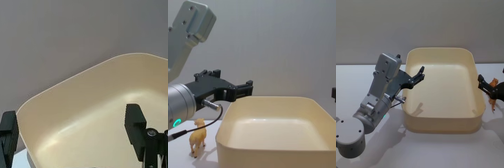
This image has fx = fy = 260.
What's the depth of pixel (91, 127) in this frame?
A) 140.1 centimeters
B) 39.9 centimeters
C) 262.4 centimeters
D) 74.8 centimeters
B
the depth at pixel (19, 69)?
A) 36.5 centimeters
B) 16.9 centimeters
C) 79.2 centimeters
A
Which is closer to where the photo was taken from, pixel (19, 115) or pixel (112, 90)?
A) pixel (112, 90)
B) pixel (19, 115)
B
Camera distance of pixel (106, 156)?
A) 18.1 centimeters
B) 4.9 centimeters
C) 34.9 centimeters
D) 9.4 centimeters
C
